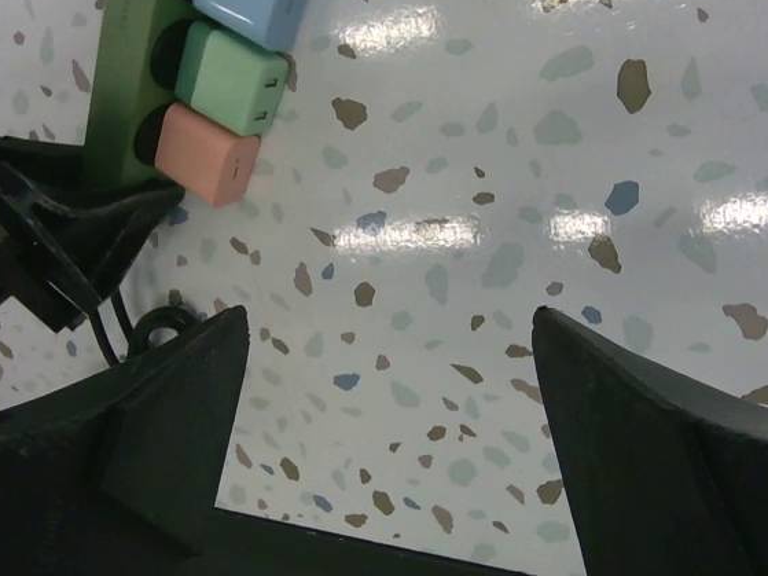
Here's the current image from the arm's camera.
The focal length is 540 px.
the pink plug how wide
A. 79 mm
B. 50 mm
B
